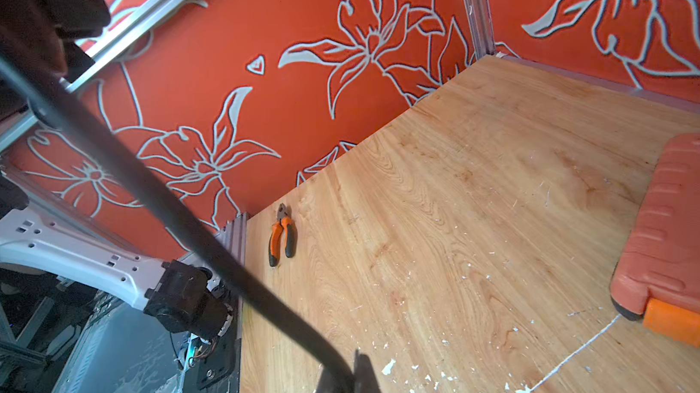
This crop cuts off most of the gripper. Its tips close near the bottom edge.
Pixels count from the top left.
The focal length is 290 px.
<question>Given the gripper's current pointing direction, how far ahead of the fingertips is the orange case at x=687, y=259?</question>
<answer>Approximately 14.6 cm.</answer>
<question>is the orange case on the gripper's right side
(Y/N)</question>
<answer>Y.</answer>
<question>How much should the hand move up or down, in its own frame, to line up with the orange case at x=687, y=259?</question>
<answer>Down 6.3 cm.</answer>
